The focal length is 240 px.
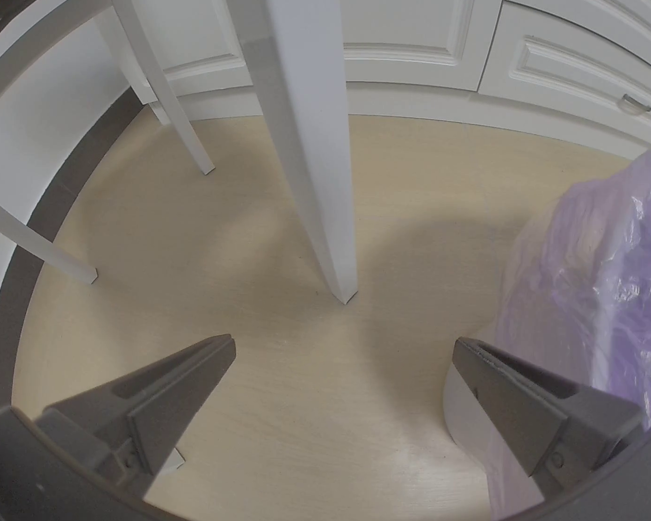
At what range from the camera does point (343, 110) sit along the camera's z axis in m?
0.08

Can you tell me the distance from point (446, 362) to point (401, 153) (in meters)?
0.35

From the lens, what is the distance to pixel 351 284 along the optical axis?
0.27 m

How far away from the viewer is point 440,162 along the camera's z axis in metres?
0.39

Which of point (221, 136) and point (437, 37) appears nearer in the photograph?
point (437, 37)

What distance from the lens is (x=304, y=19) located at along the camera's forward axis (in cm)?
4.5

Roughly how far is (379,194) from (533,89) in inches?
14.82

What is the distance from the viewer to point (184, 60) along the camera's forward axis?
0.36 meters

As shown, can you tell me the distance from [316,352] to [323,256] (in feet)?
0.51

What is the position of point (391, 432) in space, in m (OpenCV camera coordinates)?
(0.072, 0.202, 0.248)

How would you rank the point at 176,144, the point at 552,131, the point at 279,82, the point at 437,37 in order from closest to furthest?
the point at 279,82, the point at 437,37, the point at 552,131, the point at 176,144

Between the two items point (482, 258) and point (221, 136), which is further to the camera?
point (221, 136)

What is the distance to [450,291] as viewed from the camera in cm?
30.3

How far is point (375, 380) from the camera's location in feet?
0.90

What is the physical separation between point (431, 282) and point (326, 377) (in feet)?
0.59

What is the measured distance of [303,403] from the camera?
0.896 ft

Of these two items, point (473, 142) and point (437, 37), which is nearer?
point (437, 37)

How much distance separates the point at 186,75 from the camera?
1.298 ft

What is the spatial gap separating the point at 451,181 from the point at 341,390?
1.185 feet

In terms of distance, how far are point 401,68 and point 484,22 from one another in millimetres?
164

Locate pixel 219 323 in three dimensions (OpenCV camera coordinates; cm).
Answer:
(-14.6, 9.0, 32.3)

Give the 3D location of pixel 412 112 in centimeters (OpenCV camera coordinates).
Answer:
(18.0, -30.4, 42.3)

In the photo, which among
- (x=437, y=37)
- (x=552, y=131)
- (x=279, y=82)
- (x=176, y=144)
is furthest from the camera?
(x=176, y=144)
